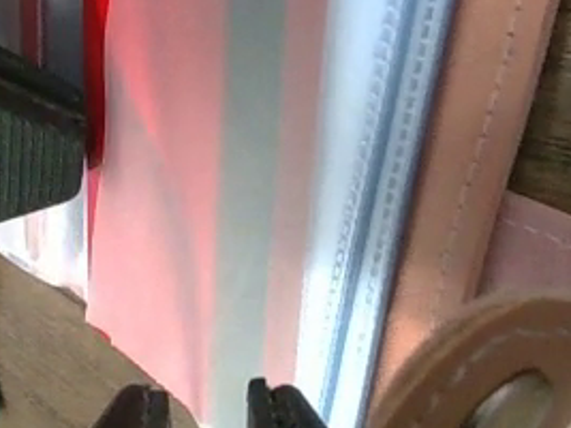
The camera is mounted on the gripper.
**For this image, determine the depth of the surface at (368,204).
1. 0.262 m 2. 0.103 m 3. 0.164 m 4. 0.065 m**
2.

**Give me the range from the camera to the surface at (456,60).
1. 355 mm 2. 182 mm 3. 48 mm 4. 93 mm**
4.

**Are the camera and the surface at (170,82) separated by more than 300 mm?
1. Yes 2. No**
2.

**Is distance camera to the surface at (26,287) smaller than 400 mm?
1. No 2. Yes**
2.

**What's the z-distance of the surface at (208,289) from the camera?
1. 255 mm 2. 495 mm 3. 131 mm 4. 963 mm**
3.

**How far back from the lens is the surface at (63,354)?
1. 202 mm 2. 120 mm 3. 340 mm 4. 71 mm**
1.

